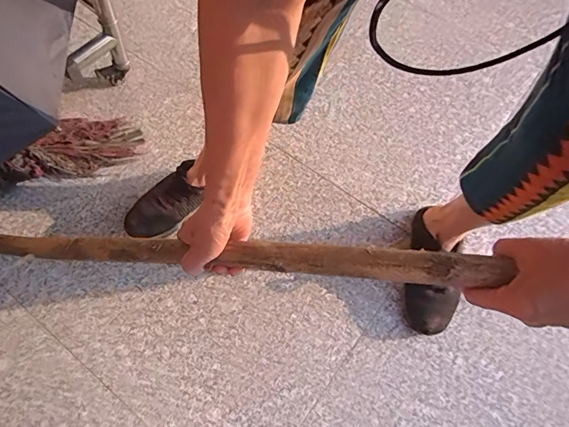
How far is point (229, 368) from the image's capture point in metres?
0.729

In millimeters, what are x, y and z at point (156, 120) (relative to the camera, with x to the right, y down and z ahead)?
(-306, -220, 949)

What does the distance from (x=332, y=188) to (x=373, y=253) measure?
1.655 feet

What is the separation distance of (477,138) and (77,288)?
93.9cm

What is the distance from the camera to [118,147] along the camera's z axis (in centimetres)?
90.0

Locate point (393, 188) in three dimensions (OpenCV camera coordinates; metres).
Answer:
(0.227, -0.053, 0.931)

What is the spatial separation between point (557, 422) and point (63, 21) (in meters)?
1.167

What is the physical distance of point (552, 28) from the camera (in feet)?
4.030

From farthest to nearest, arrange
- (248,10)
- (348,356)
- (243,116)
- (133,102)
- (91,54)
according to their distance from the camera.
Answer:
(133,102) > (91,54) > (348,356) > (243,116) > (248,10)

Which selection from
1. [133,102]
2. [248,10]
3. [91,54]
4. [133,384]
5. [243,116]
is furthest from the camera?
[133,102]

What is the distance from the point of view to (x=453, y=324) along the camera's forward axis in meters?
0.819

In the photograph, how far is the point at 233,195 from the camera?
1.366 ft

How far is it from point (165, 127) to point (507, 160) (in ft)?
2.259

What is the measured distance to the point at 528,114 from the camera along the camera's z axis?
50.7 centimetres

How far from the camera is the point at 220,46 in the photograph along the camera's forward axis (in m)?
0.315

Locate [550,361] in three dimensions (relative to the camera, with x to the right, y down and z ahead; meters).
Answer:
(0.480, 0.273, 0.818)

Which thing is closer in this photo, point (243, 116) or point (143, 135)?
point (243, 116)

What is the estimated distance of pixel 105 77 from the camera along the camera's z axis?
37.00 inches

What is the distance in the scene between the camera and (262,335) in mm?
761

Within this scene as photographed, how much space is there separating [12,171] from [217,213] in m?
0.640

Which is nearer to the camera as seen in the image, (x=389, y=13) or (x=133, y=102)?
(x=133, y=102)

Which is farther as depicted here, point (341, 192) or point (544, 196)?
point (341, 192)

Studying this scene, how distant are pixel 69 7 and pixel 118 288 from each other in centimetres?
56.8
